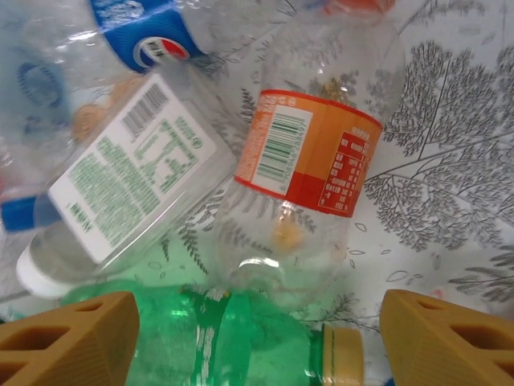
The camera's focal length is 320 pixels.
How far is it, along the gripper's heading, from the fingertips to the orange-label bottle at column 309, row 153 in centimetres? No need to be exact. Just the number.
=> 5
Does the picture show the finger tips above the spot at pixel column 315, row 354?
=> yep
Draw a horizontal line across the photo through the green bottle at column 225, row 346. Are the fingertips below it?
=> nope
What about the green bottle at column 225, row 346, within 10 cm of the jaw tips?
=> yep
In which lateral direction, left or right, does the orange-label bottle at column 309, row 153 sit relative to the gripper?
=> right
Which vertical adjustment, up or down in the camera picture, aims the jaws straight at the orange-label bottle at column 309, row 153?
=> up
